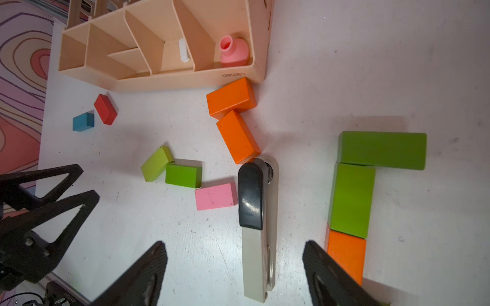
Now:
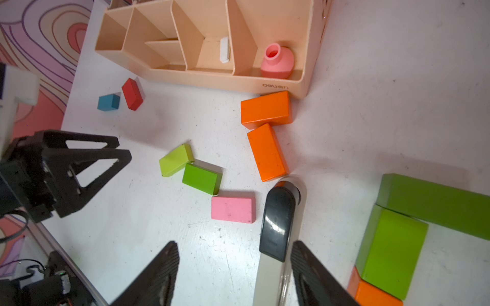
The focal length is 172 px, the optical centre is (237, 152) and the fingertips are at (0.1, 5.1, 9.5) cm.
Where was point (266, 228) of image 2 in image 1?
[241, 202]
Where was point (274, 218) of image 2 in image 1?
[246, 191]
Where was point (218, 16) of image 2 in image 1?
[171, 19]
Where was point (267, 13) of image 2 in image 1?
[213, 9]
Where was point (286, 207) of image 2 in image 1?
[255, 179]
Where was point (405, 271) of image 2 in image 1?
[363, 213]
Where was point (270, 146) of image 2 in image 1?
[238, 130]
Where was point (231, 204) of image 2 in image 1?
[213, 192]
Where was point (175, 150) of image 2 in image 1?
[155, 154]
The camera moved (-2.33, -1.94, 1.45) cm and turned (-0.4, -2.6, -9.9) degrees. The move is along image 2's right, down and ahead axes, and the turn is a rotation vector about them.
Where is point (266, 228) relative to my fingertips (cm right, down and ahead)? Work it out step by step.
In image 1: (241, 202)
Lens distortion: small, but non-square pixels can throw off triangulation
Depth by eye ≈ 16.5 cm
Right of the camera ≈ 2.8 cm
Down from the camera ≈ 6.8 cm
From the fingertips = (right, down, depth) - fingertips = (2.8, 6.8, 16.5) - (0.1, 5.1, 9.5) = (2.7, 1.7, 7.0) cm
Between the fingers? no
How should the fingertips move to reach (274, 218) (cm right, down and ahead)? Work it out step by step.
In image 1: (246, 191)
Lens distortion: small
Corrected for the turn = (246, 191) rotated by (0.4, 2.6, 9.9) degrees = (247, 191)
Disparity in x = 247 - 274 = -27 px
Pixels from centre = 247 - 237 = 10 px
Depth = (focal length · move right - pixels from centre · move ahead) / disparity = (172 · (-2.33) - 10 · 1.45) / (-27) = (-400.76 - 14.5) / (-27) = -415.26 / (-27) = 15.4 cm
Right of the camera ≈ 3.3 cm
Down from the camera ≈ 5.5 cm
From the fingertips = (right, down, depth) - fingertips = (3.3, 5.5, 15.4) - (0.1, 5.1, 9.5) = (3.2, 0.4, 5.9) cm
Between the fingers? no
